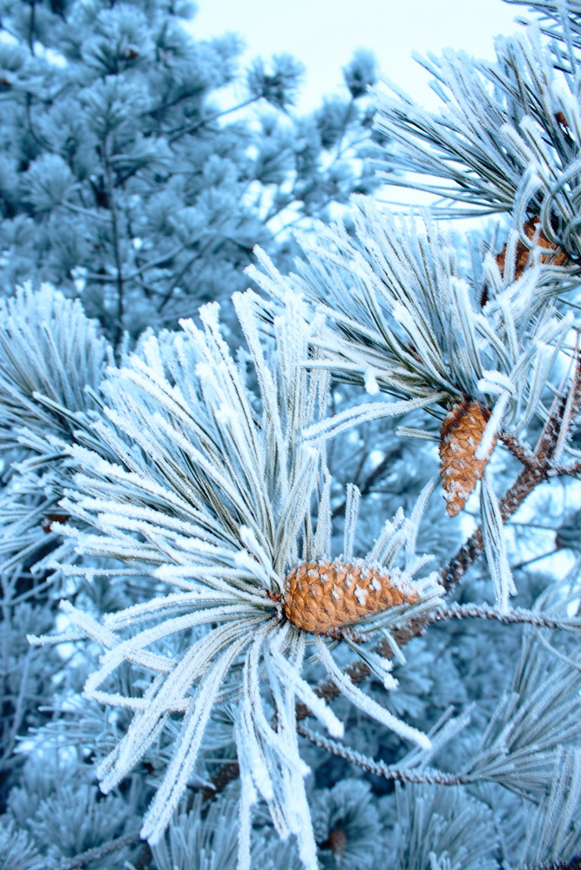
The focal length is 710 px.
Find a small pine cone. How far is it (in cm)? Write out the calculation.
Location: (339, 595)
Edges: (283, 598), (412, 590)
Size in pixels = √((412 − 283)² + (598 − 590)²) = 129 px
Real size ≈ 4.7 cm
Distance = focal length × real size / size in pixels = 710 × 4.7 / 129 = 25.9 cm
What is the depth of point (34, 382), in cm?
38.2
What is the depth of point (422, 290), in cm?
29.3
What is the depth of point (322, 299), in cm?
32.9
